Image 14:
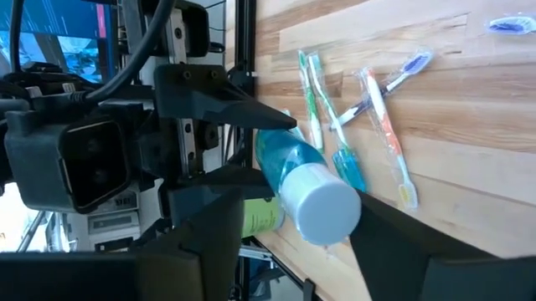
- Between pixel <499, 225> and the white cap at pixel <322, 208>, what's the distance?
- 0.274 m
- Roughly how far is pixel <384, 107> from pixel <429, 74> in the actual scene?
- 0.061 m
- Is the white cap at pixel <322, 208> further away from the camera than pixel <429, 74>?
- No
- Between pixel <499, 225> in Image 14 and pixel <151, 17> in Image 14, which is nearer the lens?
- Pixel <151, 17> in Image 14
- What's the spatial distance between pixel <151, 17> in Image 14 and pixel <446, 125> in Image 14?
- 0.301 m
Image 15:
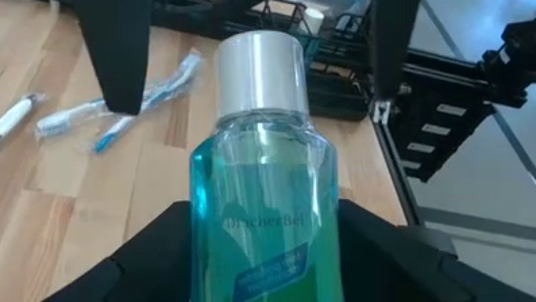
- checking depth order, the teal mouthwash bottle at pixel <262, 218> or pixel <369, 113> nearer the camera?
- The teal mouthwash bottle at pixel <262, 218>
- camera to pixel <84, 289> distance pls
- 0.061 m
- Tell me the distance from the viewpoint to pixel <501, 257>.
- 1.779 m
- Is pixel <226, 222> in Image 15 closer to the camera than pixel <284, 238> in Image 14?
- Yes
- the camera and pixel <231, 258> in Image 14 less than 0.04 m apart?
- No
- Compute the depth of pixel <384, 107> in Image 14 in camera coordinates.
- 0.345 m
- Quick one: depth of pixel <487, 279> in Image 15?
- 0.071 m
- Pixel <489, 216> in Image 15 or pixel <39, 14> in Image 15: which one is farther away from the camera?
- Pixel <489, 216> in Image 15
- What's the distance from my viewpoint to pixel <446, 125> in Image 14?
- 0.295 m
